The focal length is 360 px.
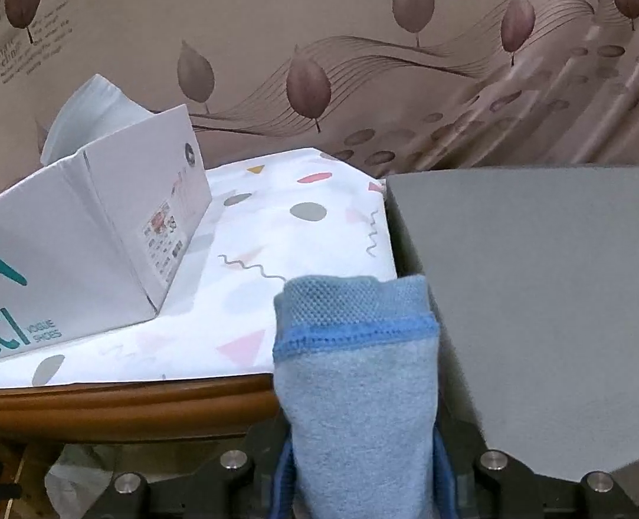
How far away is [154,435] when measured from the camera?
0.17 meters

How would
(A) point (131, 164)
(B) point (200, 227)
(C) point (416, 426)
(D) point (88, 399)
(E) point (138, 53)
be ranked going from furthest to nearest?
(E) point (138, 53) → (B) point (200, 227) → (A) point (131, 164) → (D) point (88, 399) → (C) point (416, 426)

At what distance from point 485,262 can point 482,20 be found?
32.5cm

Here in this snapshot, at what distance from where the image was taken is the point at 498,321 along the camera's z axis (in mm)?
196

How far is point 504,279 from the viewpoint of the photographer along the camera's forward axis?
0.748 feet

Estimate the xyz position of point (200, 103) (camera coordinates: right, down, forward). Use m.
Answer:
(-0.168, -0.217, 0.454)

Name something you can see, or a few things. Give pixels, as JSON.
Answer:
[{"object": "darker blue stitched band", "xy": [357, 335]}]

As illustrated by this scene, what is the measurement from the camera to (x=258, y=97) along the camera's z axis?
17.66 inches

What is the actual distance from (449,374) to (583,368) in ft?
0.25

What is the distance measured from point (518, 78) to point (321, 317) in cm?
41.5

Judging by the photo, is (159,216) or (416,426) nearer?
(416,426)

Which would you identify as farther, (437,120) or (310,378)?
(437,120)

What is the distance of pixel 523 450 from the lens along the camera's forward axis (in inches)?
4.91

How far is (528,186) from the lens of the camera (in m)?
0.36

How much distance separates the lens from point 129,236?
7.80 inches

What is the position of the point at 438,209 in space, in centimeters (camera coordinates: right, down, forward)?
(11.4, -5.1, 33.8)

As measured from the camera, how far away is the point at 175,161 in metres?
0.30

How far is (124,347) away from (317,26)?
0.40 metres
